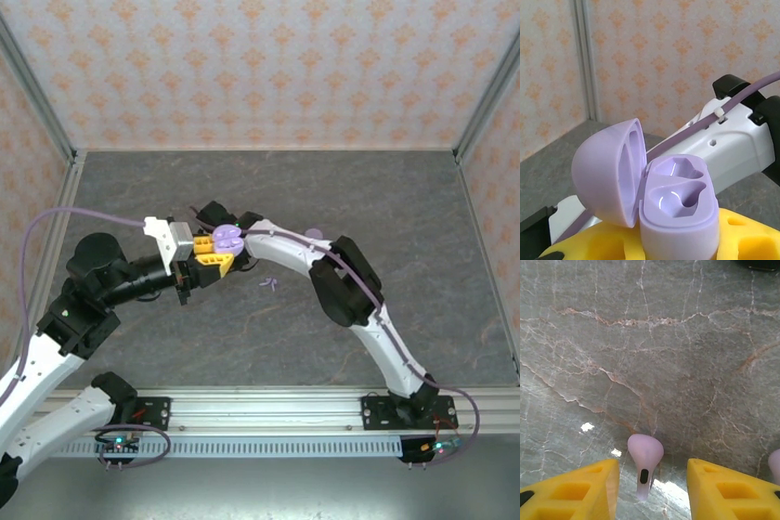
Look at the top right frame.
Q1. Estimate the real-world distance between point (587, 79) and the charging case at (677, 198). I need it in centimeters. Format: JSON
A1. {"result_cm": 91.5}

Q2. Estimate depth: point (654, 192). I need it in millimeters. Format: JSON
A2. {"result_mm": 71}

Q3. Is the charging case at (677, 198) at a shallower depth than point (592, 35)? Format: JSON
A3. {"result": true}

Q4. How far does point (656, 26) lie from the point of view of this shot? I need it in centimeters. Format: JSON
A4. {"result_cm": 76.7}

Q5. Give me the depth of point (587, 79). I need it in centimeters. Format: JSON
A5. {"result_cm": 94.0}

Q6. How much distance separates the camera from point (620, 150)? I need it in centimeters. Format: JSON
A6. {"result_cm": 6.7}

